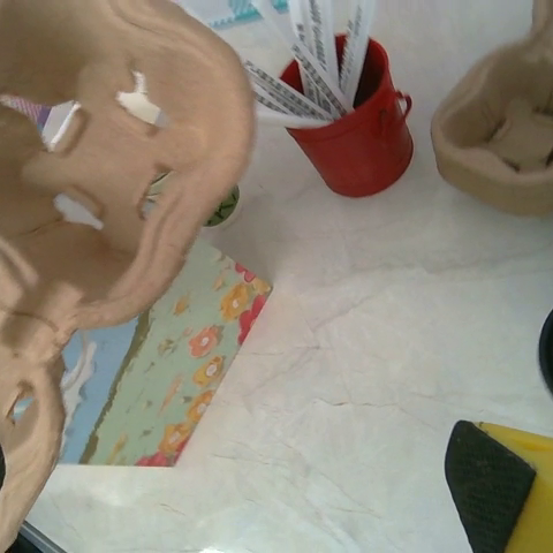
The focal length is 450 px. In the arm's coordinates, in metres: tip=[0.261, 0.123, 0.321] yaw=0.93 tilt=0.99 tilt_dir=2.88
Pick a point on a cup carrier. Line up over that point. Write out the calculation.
Cup carrier: at (73, 173)
Spot straight below the gripper: (427, 472)
Offset right in the image ≈ -0.071 m
Offset up in the image ≈ 0.105 m
Image right, in the arm's axes = (cos(yaw), sin(yaw)) = (cos(0.93), sin(0.93)) = (0.598, 0.802)
Image up, in the arm's axes = (-sin(yaw), cos(yaw)) = (-0.802, 0.598)
Move = offset right · image right + offset up · image up = -0.071 · (0.598, 0.802) + 0.105 · (-0.802, 0.598) = (-0.127, 0.006) m
New position = tip + move = (0.261, 0.123) + (-0.127, 0.006) = (0.134, 0.129) m
Length of the move = √((-0.127)² + 0.006²) = 0.127 m
Lined up before the move (within 0.02 m)? 0.127 ≥ 0.02, so no
